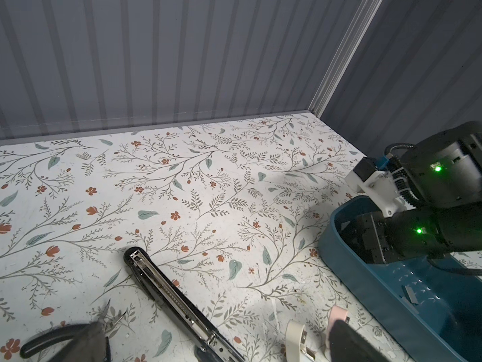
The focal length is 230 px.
To line up on the beige small stapler at x=299, y=344, the camera view shows the gripper should go down.
From the lens, the beige small stapler at x=299, y=344 is about 22.7cm away.
Laterally, the beige small stapler at x=299, y=344 lies away from the gripper tips by 8.4cm to the right.
Looking down the gripper's axis, the fingertips are behind the long black stapler at x=172, y=295 by 13.5cm.
Centering the tool tip on the blue tray at x=348, y=260 calls for a sideways translation of 19.5cm to the right.
